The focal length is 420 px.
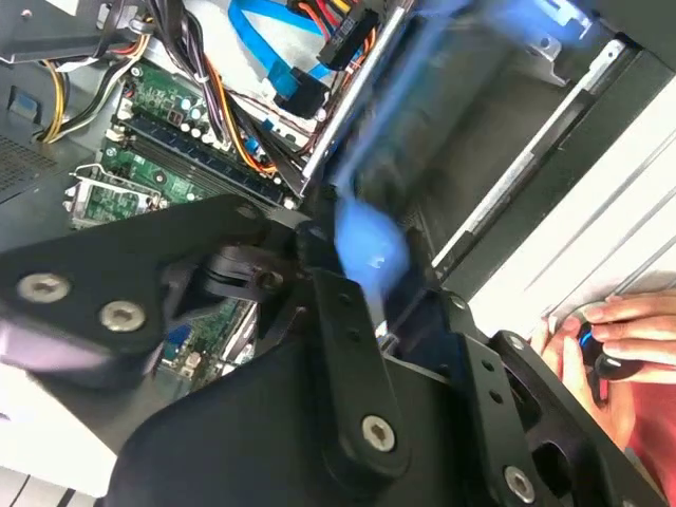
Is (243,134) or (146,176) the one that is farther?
(146,176)

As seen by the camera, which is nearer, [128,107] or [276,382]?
[276,382]

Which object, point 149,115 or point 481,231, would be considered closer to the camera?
point 481,231

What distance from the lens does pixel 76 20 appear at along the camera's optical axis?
0.743 feet

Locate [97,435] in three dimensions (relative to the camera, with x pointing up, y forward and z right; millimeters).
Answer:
(-26, 58, -33)

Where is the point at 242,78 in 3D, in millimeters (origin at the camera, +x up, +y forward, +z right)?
(138, 332, -74)

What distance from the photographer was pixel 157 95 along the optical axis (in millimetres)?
324

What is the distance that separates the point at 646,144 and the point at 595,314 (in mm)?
160

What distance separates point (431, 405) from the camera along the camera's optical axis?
0.082 m

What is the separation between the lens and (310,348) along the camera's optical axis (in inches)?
3.13

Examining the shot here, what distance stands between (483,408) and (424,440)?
0.044 ft

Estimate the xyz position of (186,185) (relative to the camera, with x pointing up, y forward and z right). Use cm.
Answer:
(5.7, 35.9, -12.8)

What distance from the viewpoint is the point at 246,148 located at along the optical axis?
0.988 ft

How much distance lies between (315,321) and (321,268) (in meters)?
0.021

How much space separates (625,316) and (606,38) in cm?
31.3

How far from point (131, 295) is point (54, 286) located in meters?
0.011

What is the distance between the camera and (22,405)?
6.0 cm

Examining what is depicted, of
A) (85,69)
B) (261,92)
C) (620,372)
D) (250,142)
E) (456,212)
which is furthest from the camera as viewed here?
(620,372)

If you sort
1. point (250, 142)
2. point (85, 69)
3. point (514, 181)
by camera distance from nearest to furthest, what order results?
point (514, 181) < point (250, 142) < point (85, 69)

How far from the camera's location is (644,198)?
0.366m

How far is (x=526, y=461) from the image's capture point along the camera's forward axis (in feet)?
0.233

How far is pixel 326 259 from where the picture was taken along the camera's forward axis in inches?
4.14

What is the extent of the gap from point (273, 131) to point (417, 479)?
265mm
